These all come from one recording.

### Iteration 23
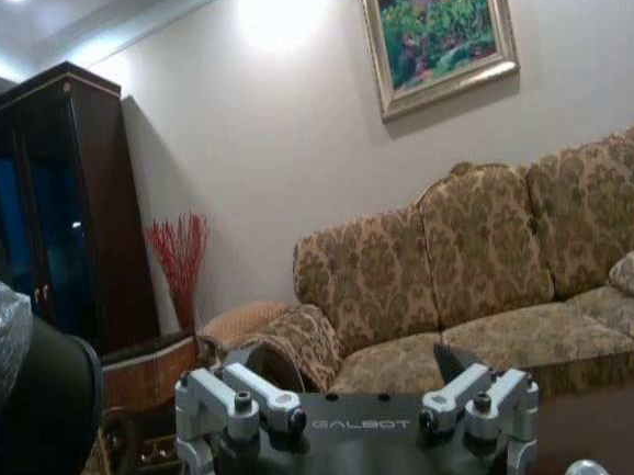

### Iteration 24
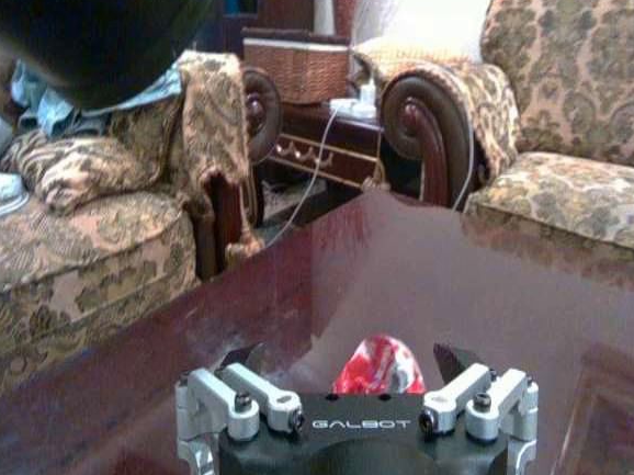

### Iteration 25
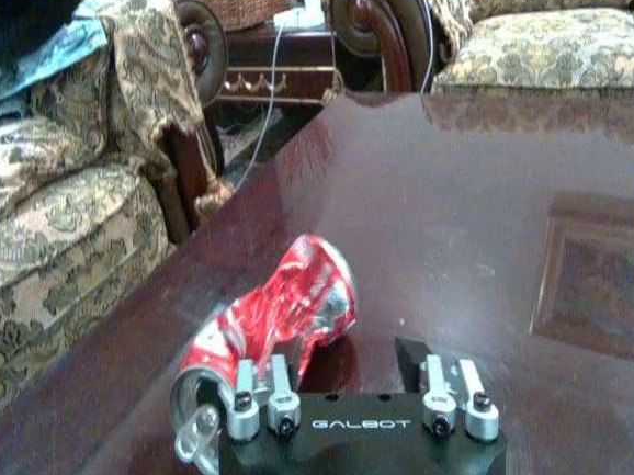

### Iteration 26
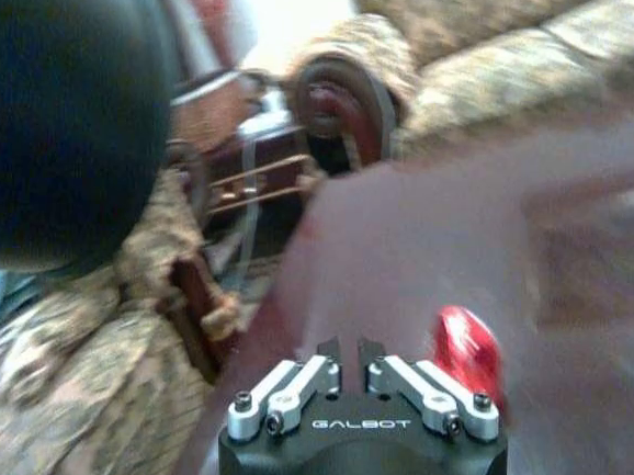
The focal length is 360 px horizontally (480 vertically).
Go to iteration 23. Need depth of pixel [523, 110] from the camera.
196 centimetres
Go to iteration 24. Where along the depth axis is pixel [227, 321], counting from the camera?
37 centimetres
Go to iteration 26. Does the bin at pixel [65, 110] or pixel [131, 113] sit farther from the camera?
Pixel [131, 113]
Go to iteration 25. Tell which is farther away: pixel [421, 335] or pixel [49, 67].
Pixel [49, 67]
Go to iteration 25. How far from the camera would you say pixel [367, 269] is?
31 centimetres
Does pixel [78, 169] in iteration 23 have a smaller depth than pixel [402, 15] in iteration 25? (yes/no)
No
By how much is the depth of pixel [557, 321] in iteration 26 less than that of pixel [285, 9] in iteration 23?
201 centimetres
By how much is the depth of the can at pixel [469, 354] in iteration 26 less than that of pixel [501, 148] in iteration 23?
175 centimetres
